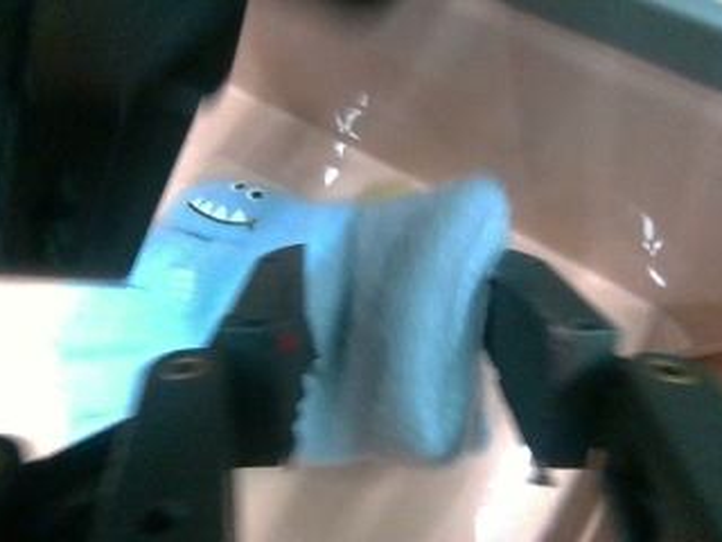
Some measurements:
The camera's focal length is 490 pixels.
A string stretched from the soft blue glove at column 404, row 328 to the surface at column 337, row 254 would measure 24 mm.
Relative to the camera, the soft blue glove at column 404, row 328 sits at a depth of 92 mm.
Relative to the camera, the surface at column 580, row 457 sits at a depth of 77 mm.
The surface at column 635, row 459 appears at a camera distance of 62 mm.
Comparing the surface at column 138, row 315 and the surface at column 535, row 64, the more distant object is the surface at column 138, row 315.
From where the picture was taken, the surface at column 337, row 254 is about 106 mm away.
